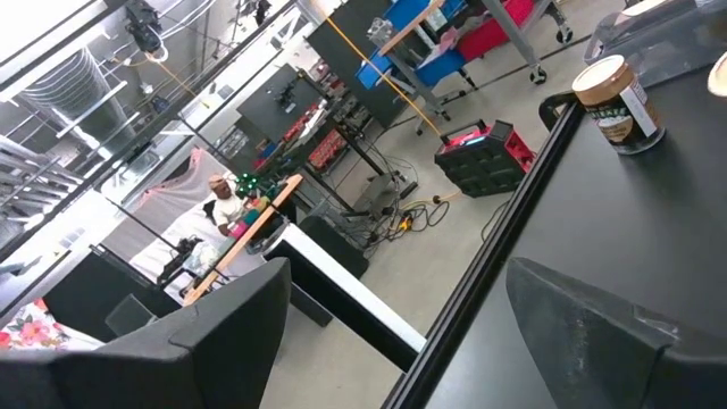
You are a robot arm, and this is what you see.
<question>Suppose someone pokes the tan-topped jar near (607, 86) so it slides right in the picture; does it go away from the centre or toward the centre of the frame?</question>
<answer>away from the centre</answer>
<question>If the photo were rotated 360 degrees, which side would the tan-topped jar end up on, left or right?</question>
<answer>right</answer>
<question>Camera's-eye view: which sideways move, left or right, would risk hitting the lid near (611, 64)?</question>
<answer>right</answer>
